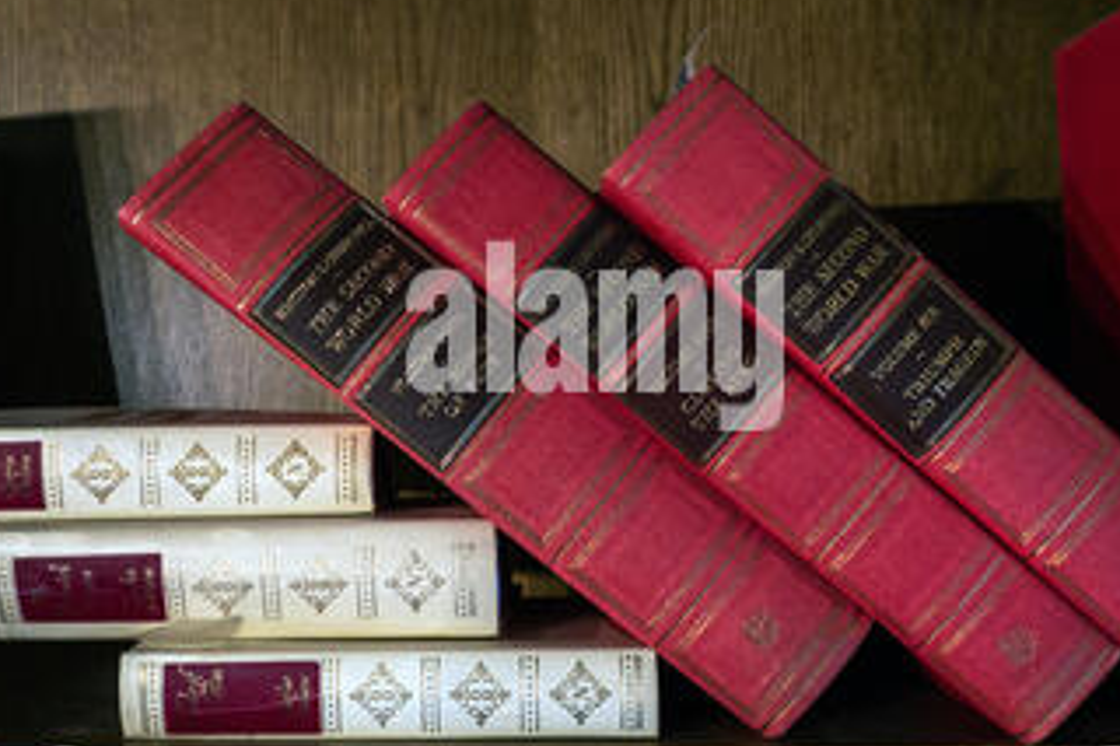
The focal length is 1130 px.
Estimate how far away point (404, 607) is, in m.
0.340
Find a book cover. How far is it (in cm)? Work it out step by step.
Position in the image: (484, 429)
Endpoints: (176, 162), (820, 688)
Size in pixels = sqrt((820 - 176)^2 + (688 - 162)^2) = 832 px
Actual size ≈ 23.0 cm
Distance = focal length * actual size / size in pixels = 1130 * 23.0 / 832 = 31.2 cm
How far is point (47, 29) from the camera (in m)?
0.441
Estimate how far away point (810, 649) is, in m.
0.318
